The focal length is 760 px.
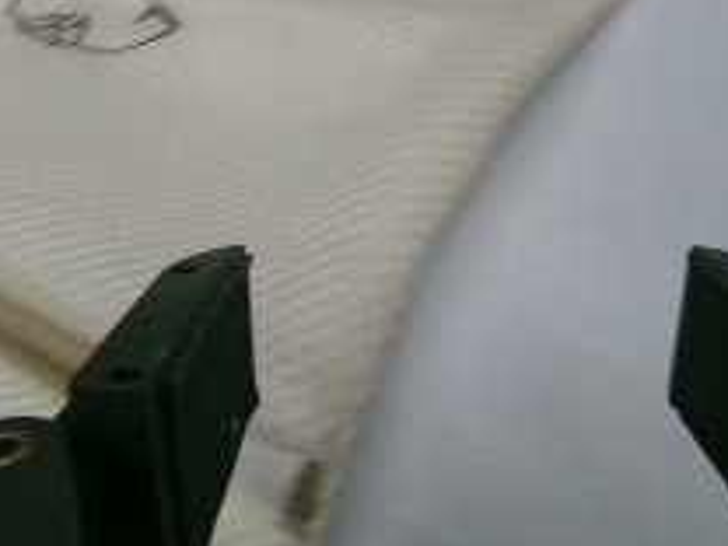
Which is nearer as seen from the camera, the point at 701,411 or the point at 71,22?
the point at 701,411

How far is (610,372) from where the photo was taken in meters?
0.166

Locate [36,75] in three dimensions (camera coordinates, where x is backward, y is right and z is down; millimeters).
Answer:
(-246, -104, -63)

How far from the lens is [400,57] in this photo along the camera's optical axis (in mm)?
240

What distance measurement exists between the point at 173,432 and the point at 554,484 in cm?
10.1

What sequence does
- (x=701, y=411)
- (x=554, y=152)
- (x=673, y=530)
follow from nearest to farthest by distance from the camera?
(x=701, y=411) → (x=673, y=530) → (x=554, y=152)

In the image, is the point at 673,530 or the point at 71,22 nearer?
the point at 673,530

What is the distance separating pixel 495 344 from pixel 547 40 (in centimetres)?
11.8

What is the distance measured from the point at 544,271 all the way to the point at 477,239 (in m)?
0.019

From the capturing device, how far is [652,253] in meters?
0.185

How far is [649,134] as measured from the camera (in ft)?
0.698

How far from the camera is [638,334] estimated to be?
0.561ft

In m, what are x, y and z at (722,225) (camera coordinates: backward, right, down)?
(-0.191, 0.092, -0.012)

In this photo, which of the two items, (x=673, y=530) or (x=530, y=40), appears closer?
(x=673, y=530)

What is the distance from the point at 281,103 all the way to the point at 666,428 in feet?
0.472

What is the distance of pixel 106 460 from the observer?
7.1cm

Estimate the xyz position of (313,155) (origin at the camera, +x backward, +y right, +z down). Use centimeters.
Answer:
(-21.5, -1.4, -3.3)

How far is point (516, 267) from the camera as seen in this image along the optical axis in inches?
7.23

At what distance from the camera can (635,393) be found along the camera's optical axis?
162 millimetres

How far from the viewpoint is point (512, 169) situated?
0.206 meters

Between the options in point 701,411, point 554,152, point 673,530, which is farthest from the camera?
point 554,152

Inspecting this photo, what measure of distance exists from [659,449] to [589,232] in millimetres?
59

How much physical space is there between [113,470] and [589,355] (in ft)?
0.399
